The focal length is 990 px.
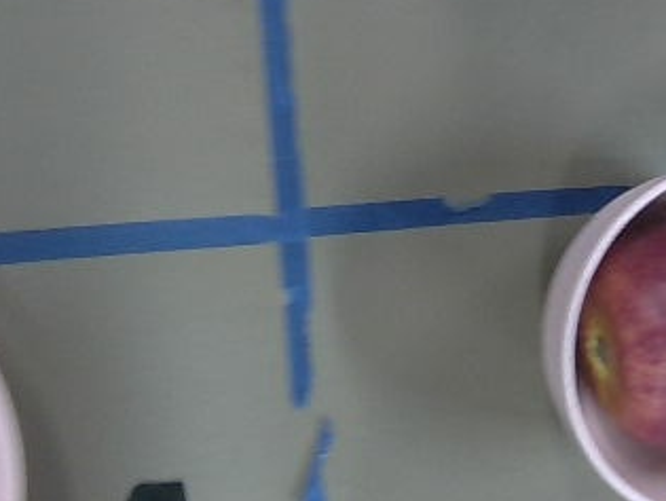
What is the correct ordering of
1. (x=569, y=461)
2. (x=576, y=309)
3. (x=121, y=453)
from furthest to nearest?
1. (x=569, y=461)
2. (x=121, y=453)
3. (x=576, y=309)

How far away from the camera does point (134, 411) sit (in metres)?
0.326

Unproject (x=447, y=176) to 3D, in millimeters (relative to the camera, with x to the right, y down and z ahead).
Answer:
(39, -25, 339)

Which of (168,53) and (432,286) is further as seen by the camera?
(432,286)

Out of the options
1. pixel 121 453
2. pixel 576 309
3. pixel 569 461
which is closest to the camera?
pixel 576 309

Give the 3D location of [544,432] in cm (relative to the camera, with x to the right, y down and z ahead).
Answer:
(7.8, 6.7, 36.0)

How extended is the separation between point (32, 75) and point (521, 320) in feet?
0.595

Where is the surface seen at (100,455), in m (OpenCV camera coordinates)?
(-0.075, 0.066, 0.326)

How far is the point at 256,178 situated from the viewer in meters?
0.325

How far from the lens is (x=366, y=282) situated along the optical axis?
0.337 metres

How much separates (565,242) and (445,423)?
3.10 inches

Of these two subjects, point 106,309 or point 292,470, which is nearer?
point 106,309

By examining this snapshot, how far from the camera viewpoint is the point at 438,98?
334mm

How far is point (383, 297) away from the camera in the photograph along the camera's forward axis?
13.36 inches

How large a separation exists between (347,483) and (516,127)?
138mm

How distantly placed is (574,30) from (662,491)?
160 mm

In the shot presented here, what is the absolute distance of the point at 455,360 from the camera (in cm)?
34.8

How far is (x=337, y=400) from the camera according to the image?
0.341 metres

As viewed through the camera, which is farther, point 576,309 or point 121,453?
point 121,453

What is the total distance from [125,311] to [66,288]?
1.9cm

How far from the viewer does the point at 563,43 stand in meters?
0.341

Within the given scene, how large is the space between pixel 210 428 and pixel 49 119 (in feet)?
0.365

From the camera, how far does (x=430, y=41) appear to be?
1.086ft
